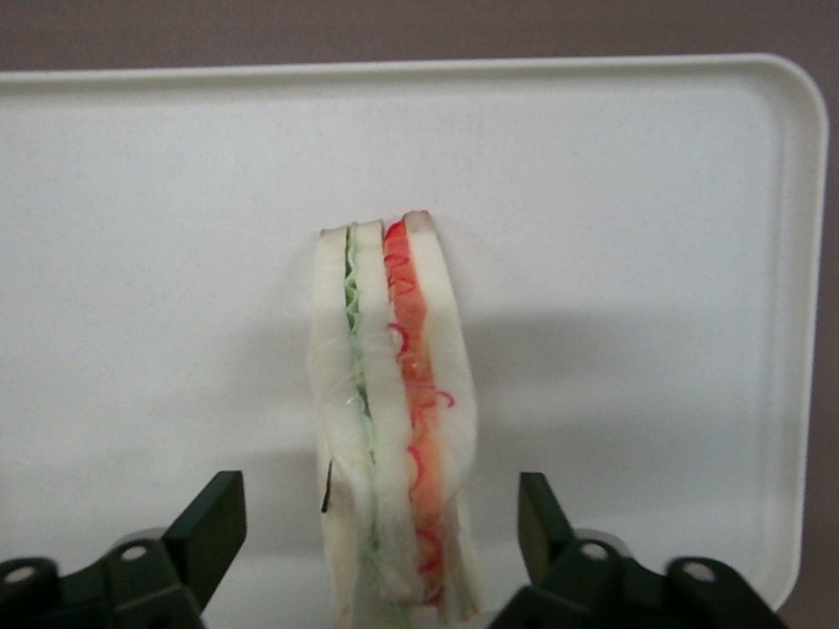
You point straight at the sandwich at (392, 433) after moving 0.3 centimeters to the right and 1.9 centimeters up.
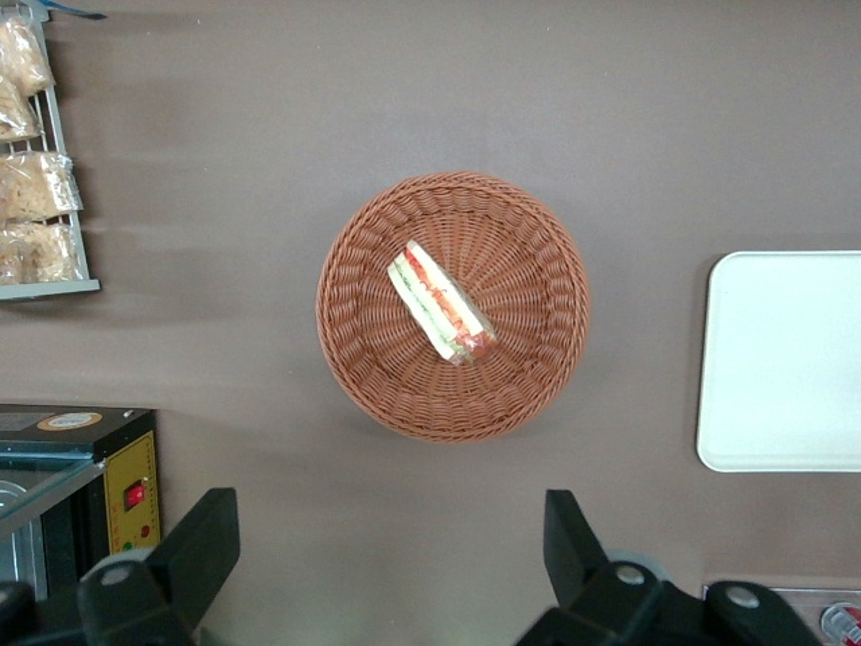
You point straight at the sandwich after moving 2.3 centimeters to the right and 1.9 centimeters up.
